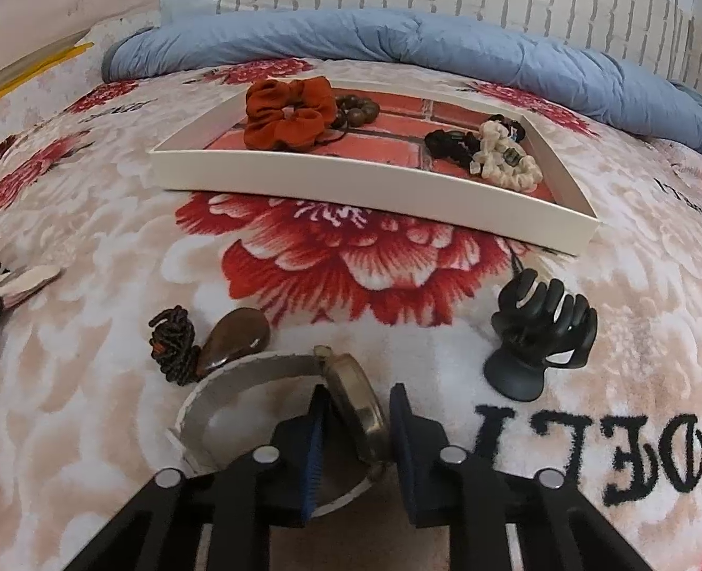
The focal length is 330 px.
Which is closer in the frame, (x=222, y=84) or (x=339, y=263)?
(x=339, y=263)

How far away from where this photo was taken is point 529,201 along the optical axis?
176mm

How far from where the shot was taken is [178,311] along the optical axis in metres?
0.128

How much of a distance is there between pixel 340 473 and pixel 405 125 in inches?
13.08

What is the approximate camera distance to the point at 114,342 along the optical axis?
0.135m

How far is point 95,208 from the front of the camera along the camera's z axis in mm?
218

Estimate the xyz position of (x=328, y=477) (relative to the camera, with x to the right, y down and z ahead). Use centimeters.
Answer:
(-0.9, 6.8, 10.3)

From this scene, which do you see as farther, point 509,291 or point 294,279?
point 294,279

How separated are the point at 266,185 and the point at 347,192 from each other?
56mm

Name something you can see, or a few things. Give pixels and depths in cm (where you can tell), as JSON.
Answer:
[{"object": "white tray", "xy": [356, 196], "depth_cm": 20.4}, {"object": "dark beaded hair tie", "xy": [175, 341]}, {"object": "wristwatch", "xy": [356, 405], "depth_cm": 8.7}, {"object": "orange scrunchie", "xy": [287, 111], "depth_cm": 25.7}, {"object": "brown oval clip", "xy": [233, 341], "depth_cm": 13.2}, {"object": "blue duvet", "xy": [410, 42], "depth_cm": 59.0}]

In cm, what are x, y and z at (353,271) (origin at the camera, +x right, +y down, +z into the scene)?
(0.1, -0.7, 17.4)

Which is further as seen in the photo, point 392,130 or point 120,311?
point 392,130

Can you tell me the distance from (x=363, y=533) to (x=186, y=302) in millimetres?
136

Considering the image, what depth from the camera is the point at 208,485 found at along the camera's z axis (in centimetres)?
6.4

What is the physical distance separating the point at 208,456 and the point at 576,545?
0.386 feet

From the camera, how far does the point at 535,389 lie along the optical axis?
126 mm

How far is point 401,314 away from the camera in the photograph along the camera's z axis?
0.157 m

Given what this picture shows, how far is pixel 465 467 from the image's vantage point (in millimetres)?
67
